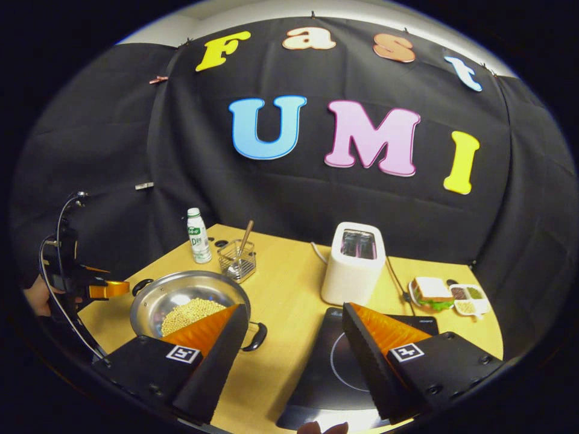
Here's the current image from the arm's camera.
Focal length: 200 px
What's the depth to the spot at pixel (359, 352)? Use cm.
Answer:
About 8.4 cm.
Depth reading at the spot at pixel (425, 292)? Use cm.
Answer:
Its depth is about 40.0 cm.
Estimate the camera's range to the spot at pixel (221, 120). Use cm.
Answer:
That's 75.4 cm.
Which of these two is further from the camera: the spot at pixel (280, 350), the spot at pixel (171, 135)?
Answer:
Looks like the spot at pixel (171, 135).
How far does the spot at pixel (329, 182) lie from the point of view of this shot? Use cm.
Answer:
It's about 78.2 cm away.
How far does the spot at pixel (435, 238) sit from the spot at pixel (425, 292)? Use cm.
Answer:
~45.3 cm
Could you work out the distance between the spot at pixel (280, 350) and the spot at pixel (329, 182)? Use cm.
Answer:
Around 69.3 cm, point to point.
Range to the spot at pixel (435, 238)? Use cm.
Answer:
Depth: 71.2 cm.
